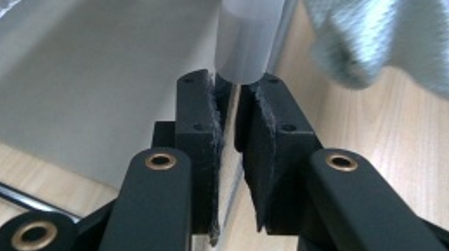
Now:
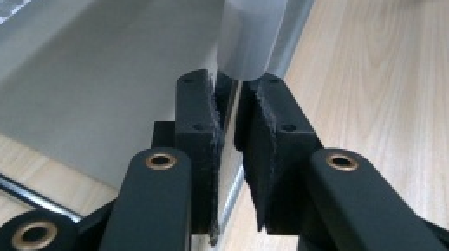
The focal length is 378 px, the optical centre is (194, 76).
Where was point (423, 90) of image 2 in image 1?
[427, 107]
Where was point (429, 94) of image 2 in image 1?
[433, 110]
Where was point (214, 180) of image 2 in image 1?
on the gripper
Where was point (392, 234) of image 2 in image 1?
on the gripper
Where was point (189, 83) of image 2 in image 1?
on the gripper
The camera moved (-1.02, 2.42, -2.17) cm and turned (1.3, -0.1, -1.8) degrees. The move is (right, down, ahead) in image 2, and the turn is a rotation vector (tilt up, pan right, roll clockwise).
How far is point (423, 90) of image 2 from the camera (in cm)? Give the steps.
Same point in image 1: (427, 107)
Lens distortion: small
Corrected for the turn = (427, 107) rotated by (-1.3, 0.1, 1.8) degrees = (427, 123)
Disparity in y = 123 - 90 = 33 px
Pixels from centre = 123 - 76 = 47 px
Depth = (focal length · move down - pixels from centre · move ahead) / disparity = (378 · 2.42 - 47 · (-2.17)) / 33 = (914.76 - (-101.99)) / 33 = 1016.75 / 33 = 30.8 cm
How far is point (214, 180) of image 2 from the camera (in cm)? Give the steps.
Same point in image 1: it moves with the camera, so can't triangulate
Estimated depth ≈ 8.0 cm
